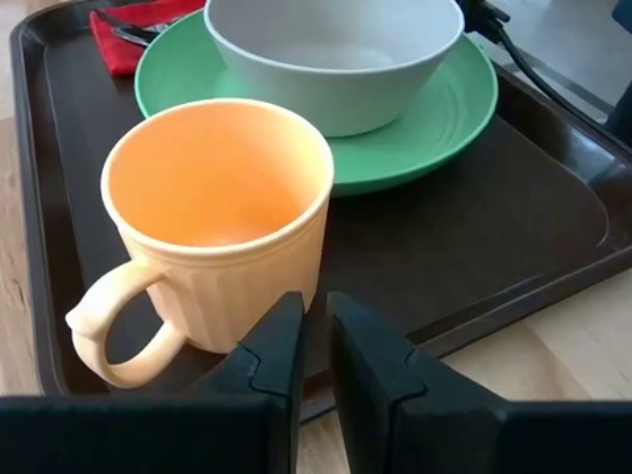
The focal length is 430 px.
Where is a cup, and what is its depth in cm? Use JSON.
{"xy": [217, 171], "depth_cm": 20.7}
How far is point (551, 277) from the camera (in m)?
0.234
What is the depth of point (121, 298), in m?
0.142
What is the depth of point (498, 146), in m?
0.308
